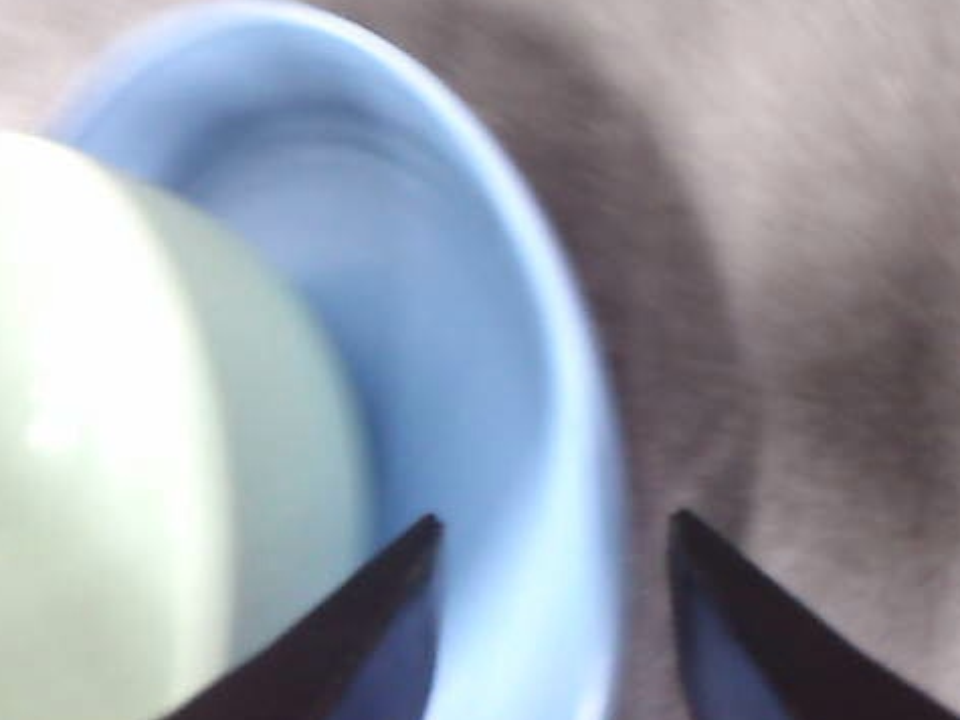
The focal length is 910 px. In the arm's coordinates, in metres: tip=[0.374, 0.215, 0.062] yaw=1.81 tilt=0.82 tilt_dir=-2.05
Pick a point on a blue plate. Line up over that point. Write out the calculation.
Blue plate: at (267, 110)
Where the gripper would land: (693, 527)
Gap right in the image ≈ -0.089 m
Gap up in the image ≈ 0.084 m
Image right, in the arm's axes = (cos(yaw), sin(yaw)) = (cos(1.81), sin(1.81)) = (-0.237, 0.972)
Image up, in the arm's axes = (-sin(yaw), cos(yaw)) = (-0.972, -0.237)
Move = gap right * image right + gap up * image up = -0.089 * (-0.237, 0.972) + 0.084 * (-0.972, -0.237) = (-0.061, -0.106) m
New position = tip + move = (0.374, 0.215) + (-0.061, -0.106) = (0.313, 0.109) m
Distance to move = sqrt((-0.061)^2 + (-0.106)^2) = 0.122 m
Lined up to begin with (within 0.02 m)? 0.122 >= 0.02, so no
